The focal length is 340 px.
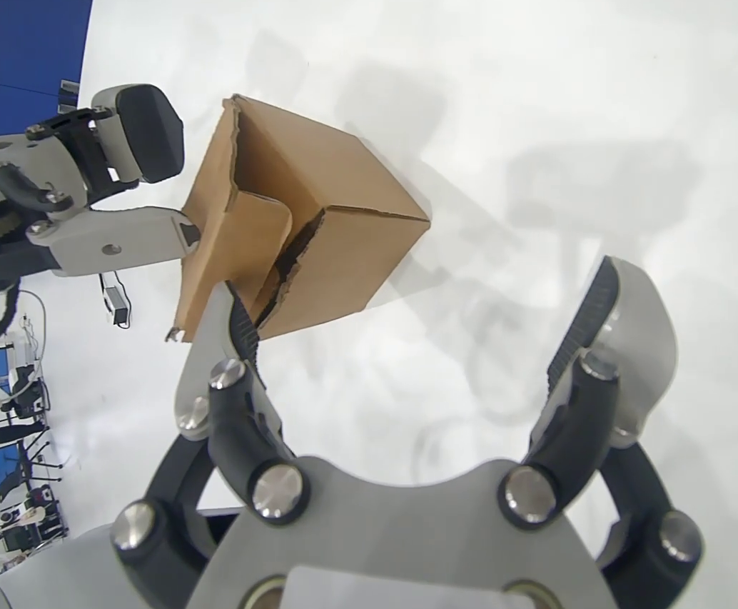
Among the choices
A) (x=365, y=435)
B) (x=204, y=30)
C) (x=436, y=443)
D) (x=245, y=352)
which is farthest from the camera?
(x=204, y=30)

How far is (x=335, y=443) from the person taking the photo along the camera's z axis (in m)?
0.257

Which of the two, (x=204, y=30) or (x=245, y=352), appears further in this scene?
(x=204, y=30)

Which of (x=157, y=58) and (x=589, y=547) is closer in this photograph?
(x=589, y=547)

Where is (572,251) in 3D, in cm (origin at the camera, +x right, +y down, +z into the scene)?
(9.1, -2.3, 13.9)

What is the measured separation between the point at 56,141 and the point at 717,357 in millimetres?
308

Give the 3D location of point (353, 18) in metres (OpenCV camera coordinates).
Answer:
(-0.009, -0.176, 0.187)

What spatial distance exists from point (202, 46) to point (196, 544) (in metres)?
0.375

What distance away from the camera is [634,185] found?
0.121m

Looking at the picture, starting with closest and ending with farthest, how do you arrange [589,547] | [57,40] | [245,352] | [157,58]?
[245,352]
[589,547]
[157,58]
[57,40]

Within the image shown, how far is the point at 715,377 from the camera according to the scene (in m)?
0.117

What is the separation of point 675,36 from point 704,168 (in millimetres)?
53

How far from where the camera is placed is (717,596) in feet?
0.421

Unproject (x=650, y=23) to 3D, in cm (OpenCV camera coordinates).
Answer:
(11.0, -10.9, 10.5)

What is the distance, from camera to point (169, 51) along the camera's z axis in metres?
0.326

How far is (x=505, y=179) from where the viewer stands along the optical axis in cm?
15.1

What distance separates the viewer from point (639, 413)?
6.8cm

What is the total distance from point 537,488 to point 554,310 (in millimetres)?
113

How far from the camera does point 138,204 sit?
406 millimetres

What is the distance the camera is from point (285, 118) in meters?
0.155

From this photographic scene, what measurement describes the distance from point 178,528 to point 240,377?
31 millimetres

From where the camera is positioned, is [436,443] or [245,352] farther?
[436,443]

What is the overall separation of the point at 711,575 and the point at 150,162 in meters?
0.352
